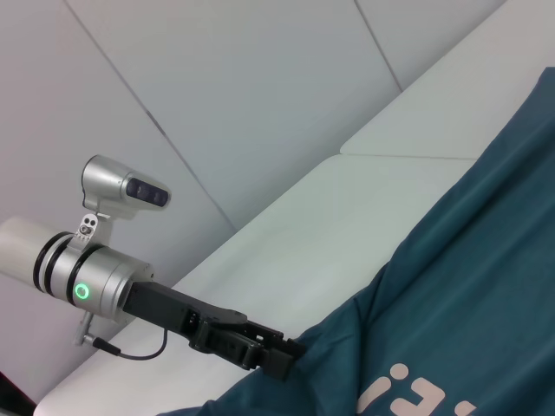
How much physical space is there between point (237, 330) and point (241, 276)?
0.262m

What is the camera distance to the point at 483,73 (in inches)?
30.94

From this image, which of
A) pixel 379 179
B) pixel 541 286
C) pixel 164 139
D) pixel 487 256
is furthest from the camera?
pixel 164 139

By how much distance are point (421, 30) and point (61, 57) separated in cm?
60.0

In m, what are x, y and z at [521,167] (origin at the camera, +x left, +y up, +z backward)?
(-0.231, 0.041, -0.511)

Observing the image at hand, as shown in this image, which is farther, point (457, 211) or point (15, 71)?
point (15, 71)

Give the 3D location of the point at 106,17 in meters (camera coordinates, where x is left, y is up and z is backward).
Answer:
(0.251, 0.275, -0.756)

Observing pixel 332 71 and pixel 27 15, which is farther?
pixel 332 71

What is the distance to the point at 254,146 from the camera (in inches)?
34.65

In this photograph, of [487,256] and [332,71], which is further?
[332,71]

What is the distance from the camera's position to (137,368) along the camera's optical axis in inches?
25.84

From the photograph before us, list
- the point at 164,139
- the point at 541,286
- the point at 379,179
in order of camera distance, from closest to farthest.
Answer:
1. the point at 541,286
2. the point at 379,179
3. the point at 164,139

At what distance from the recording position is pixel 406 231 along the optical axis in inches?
21.96

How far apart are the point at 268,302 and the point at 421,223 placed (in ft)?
0.648

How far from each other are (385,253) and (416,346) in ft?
0.484

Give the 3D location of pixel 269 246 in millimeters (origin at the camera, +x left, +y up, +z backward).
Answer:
(18, -50, -724)

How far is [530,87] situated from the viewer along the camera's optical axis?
66.4 centimetres

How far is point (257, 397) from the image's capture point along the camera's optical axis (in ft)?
1.505

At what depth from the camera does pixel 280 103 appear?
87.8cm

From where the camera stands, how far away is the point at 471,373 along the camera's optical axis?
36.3 cm

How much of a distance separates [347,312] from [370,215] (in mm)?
187

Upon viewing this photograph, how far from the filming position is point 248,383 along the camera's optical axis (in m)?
0.476

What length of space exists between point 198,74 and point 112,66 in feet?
0.415
